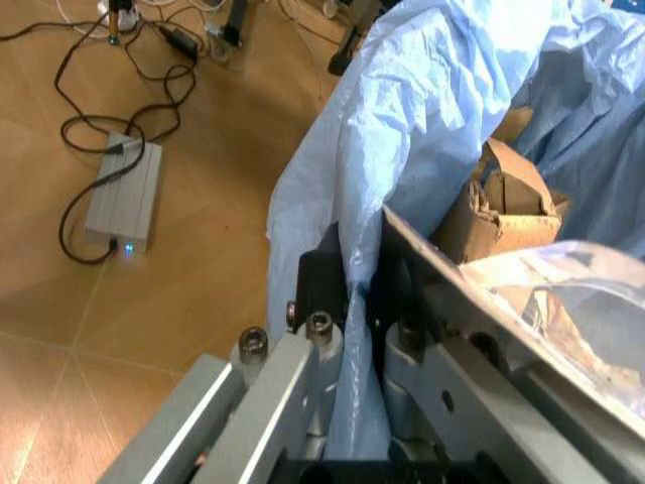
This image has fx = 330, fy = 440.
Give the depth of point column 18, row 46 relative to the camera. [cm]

91.2 centimeters.

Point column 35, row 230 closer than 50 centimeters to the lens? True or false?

False.

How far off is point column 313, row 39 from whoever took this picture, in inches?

65.1 inches.

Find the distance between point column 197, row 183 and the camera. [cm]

99.3 centimeters.

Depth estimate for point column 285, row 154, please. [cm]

121.8 centimeters.

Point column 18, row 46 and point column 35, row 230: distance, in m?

0.471 meters.

